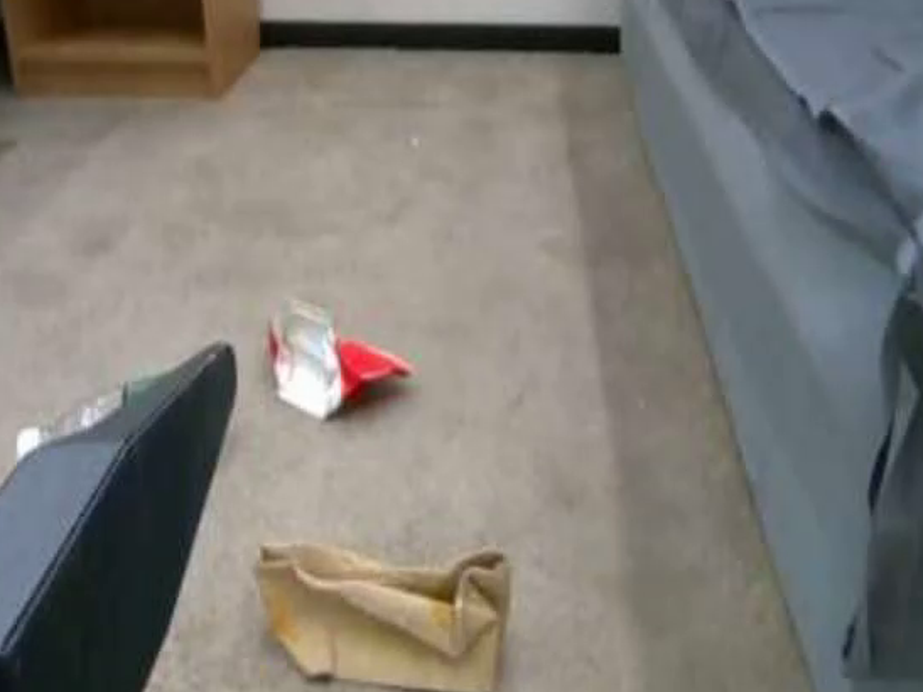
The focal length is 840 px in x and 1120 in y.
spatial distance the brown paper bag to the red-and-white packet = 29.2 cm
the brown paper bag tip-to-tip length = 17.3 cm
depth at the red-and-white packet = 82.7 cm
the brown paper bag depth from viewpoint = 57.3 cm
